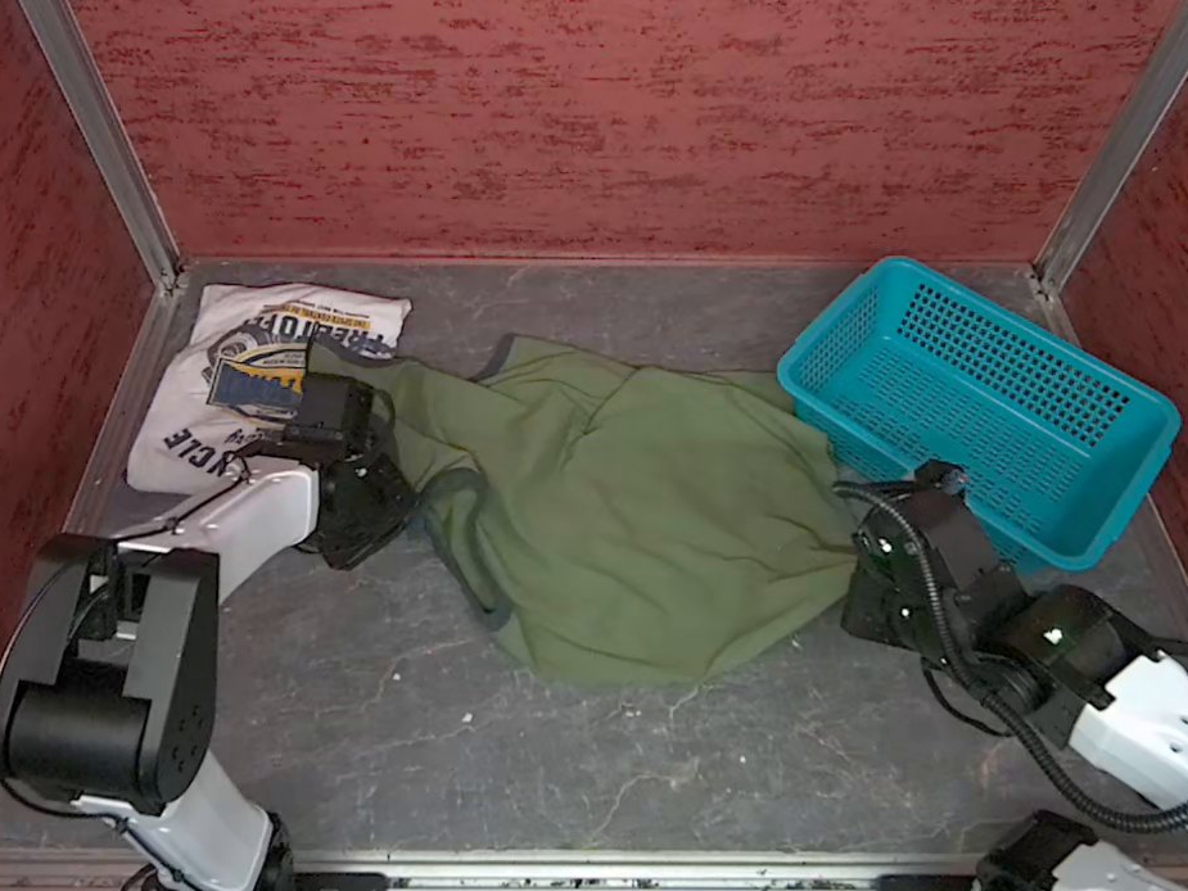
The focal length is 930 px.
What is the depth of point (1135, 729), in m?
0.506
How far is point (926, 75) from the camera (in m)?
1.052
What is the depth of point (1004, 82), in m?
1.057
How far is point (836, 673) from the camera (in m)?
0.894
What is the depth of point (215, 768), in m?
0.579
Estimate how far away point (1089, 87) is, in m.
1.076
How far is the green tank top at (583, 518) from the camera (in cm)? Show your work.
Endpoints: (570, 353), (596, 683)
Real size ≈ 37.3 cm
Apparent size = sqrt((596 - 570)^2 + (683 - 353)^2) = 331 px
Distance = focal length * real size / apparent size = 930 * 37.3 / 331 = 104.8 cm
